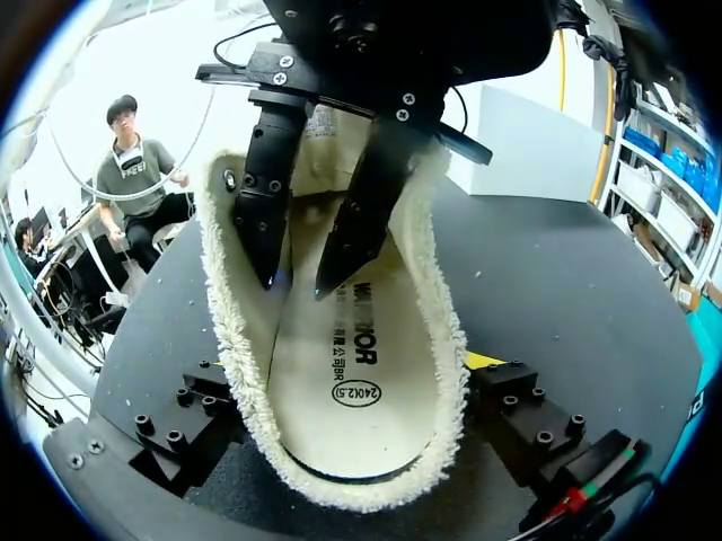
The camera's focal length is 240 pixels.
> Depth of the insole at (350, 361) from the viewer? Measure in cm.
about 9.2 centimetres
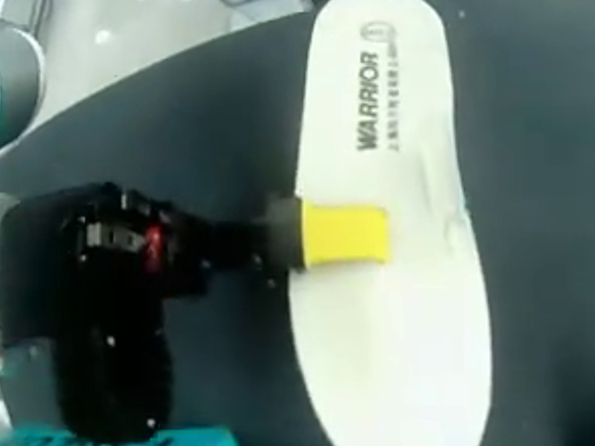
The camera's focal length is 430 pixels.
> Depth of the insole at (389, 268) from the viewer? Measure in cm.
about 17.3 centimetres
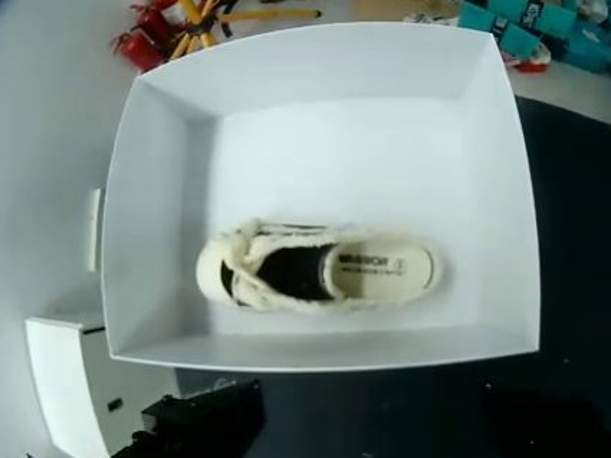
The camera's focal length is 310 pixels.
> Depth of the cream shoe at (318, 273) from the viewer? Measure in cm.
about 26.7 centimetres
